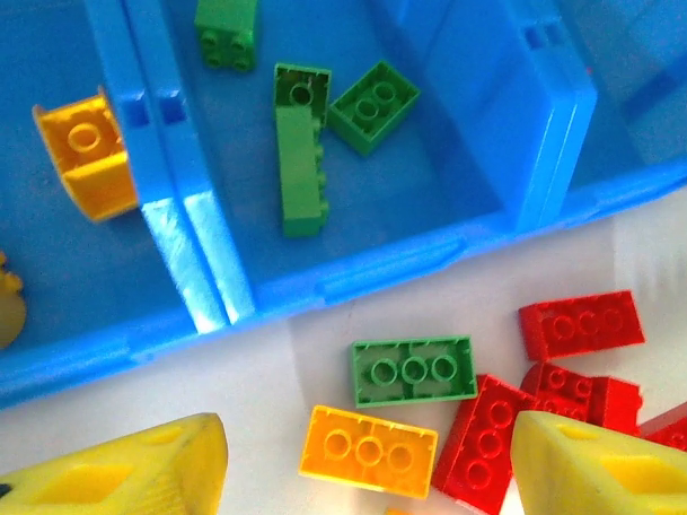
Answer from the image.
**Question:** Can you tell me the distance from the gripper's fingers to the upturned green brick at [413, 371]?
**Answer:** About 5.7 inches.

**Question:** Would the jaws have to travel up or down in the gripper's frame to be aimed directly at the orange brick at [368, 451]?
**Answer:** Down.

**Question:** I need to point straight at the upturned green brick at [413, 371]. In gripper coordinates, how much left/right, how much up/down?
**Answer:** 1.0 inches right, then 3.0 inches down.

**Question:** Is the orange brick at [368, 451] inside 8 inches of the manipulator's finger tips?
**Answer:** Yep

